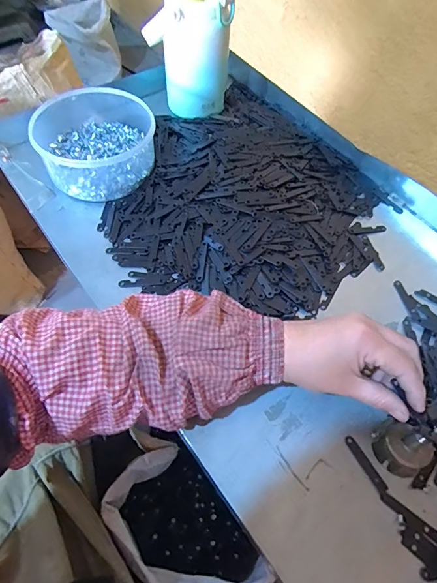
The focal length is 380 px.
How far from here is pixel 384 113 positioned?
129.9 cm

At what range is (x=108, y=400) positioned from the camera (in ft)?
0.983

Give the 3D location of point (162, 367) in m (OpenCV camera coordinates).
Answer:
(-0.045, 0.061, 0.309)

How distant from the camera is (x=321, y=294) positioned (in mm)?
429

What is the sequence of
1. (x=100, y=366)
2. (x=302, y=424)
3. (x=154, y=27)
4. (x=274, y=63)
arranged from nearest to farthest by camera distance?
(x=100, y=366) < (x=302, y=424) < (x=154, y=27) < (x=274, y=63)

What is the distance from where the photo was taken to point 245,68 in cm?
62.8

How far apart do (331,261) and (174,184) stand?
0.727ft

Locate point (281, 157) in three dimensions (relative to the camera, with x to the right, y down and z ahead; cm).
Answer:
(8.7, -18.4, 52.8)

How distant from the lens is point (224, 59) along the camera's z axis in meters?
0.531

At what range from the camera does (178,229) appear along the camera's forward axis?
46.0cm

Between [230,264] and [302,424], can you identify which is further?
[230,264]

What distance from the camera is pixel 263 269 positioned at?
1.412 ft

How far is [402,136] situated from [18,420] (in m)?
1.393

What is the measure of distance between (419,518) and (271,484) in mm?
125

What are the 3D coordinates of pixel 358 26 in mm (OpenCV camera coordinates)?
(446, -845, 1223)

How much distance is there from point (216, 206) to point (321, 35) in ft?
3.986

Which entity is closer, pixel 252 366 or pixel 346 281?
pixel 252 366

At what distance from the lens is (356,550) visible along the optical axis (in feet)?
0.997

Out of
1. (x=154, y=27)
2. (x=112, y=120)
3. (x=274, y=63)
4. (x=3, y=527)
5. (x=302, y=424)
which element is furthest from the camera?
(x=274, y=63)

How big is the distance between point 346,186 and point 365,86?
40.22 inches

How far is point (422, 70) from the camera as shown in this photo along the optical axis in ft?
3.690

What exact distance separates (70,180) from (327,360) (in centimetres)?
38.2

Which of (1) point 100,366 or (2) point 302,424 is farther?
(2) point 302,424
